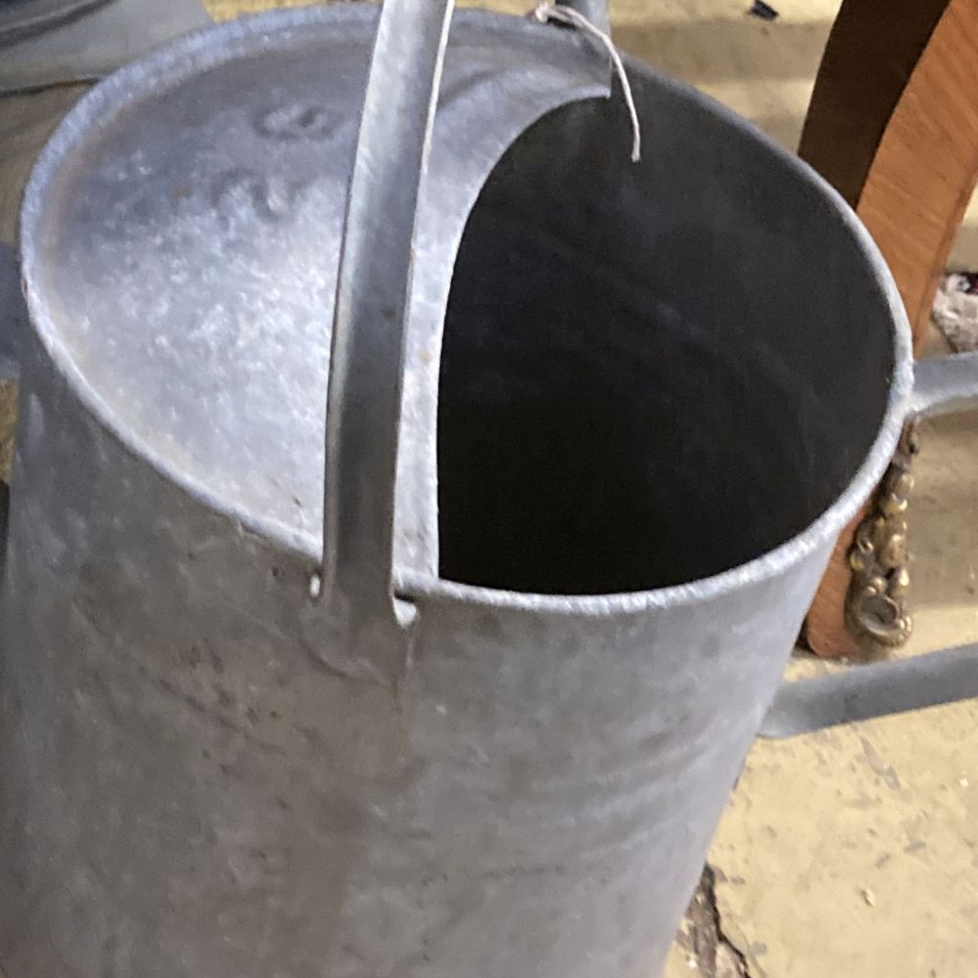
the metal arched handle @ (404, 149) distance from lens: 63.4 cm.
